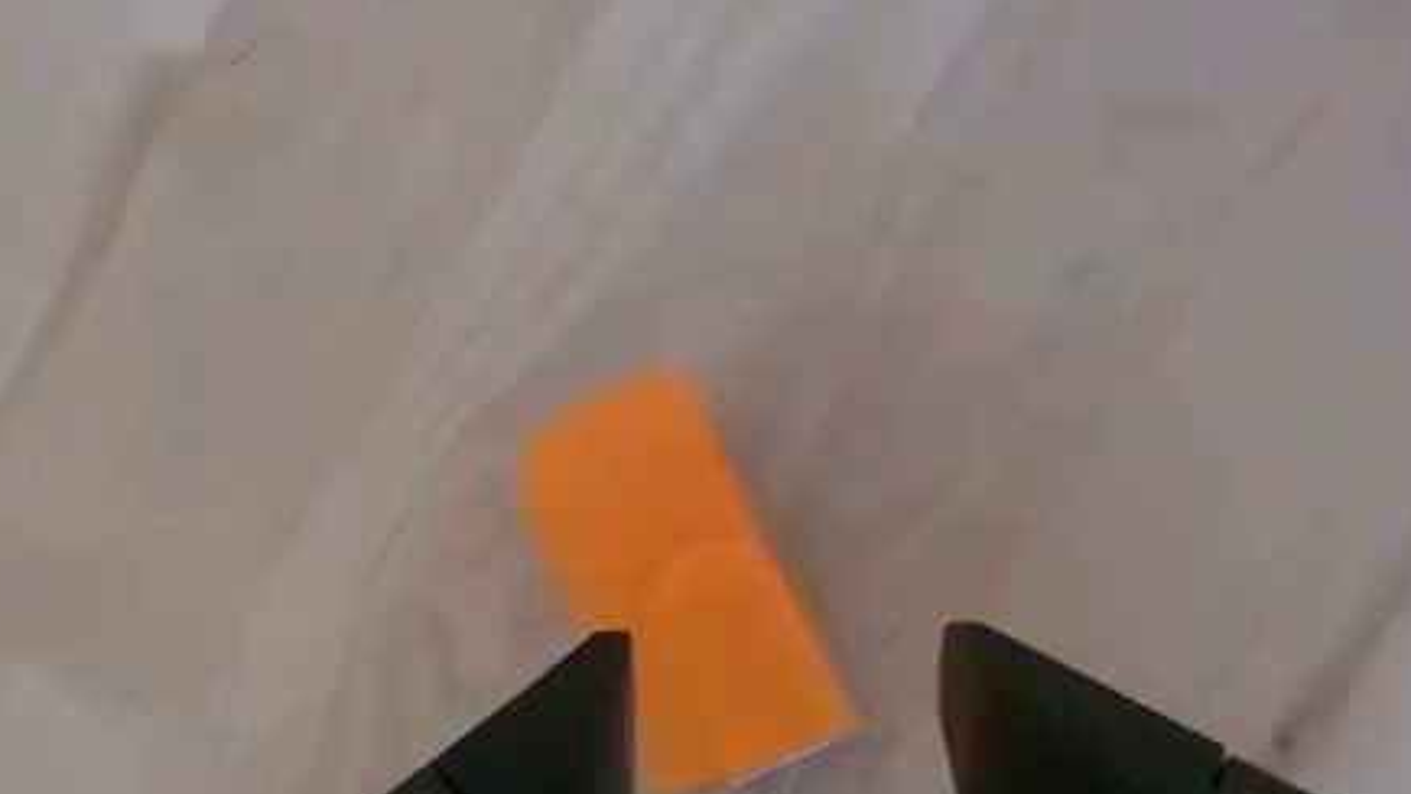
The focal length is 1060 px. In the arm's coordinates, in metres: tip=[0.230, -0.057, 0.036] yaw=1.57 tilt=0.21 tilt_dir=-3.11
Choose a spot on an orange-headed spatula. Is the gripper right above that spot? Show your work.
Orange-headed spatula: at (671, 587)
Going straight down, the gripper lands at: (757, 577)
Gap right in the picture: about -0.012 m
Gap up in the picture: about -0.002 m
Picture right, in the arm's axes = (cos(yaw), sin(yaw)) = (cos(1.57), sin(1.57)) = (0.001, 1.000)
Picture up, in the arm's axes = (-sin(yaw), cos(yaw)) = (-1.000, 0.001)
Move = gap right * picture right + gap up * picture up = -0.012 * (0.001, 1.000) + (-0.002) * (-1.000, 0.001) = (0.002, -0.012) m
Goal = tip + move = (0.230, -0.057) + (0.002, -0.012) = (0.232, -0.069) m
Distance to move = sqrt(0.002^2 + (-0.012)^2) = 0.012 m
Lined up (within 0.02 m)? 0.012 < 0.02, so yes
